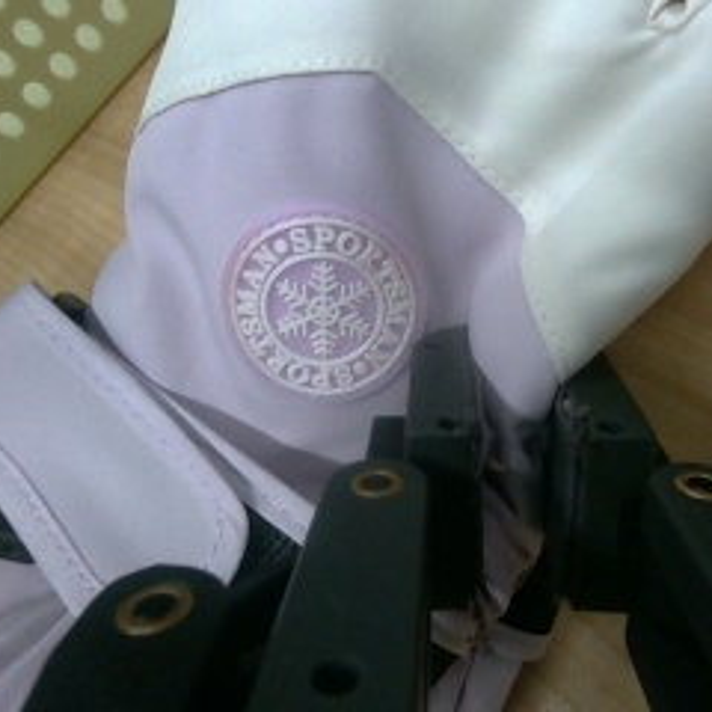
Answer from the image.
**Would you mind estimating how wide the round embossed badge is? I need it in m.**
roughly 0.025 metres

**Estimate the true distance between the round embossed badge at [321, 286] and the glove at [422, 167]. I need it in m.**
roughly 0.021 metres

